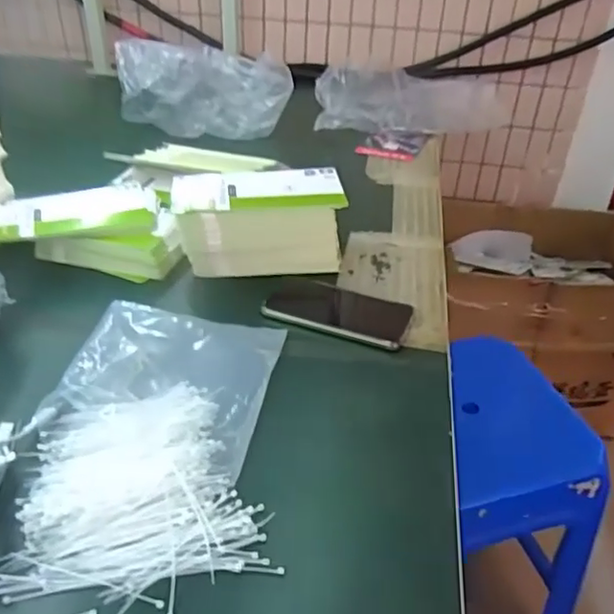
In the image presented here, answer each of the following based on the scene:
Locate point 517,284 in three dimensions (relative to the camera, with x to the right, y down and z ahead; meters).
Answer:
(0.445, -0.047, 1.298)

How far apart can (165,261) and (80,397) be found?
0.776 feet

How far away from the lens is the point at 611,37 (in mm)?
1237

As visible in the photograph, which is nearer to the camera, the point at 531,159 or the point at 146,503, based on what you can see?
the point at 146,503

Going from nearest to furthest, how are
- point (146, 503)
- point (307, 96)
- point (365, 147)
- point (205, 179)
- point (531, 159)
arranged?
point (146, 503) < point (205, 179) < point (365, 147) < point (307, 96) < point (531, 159)

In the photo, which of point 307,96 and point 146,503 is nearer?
point 146,503

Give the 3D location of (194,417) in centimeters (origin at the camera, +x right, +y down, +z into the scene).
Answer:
(-10.0, 9.9, 55.0)

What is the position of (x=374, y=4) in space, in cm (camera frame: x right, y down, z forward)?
(13.4, -60.6, 123.0)

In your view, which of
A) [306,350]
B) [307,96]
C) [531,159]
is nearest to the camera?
[306,350]

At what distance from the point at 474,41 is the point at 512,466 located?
0.874 meters

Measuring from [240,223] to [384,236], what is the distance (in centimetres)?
22.2

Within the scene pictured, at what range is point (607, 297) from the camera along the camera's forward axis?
1.264 m

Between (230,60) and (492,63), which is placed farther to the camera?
(492,63)

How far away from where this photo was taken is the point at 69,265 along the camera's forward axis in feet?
2.470

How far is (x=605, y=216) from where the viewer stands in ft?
4.781

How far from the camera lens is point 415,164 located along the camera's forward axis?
98.8 centimetres

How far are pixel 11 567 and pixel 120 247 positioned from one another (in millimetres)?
387

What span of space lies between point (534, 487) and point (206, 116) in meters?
0.764

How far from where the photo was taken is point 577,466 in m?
0.803

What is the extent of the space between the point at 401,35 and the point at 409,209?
0.570m

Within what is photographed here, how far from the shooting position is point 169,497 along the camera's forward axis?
0.478 meters

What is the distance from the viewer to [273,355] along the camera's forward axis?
0.631 meters

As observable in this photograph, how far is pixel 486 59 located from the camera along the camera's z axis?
1.283 m
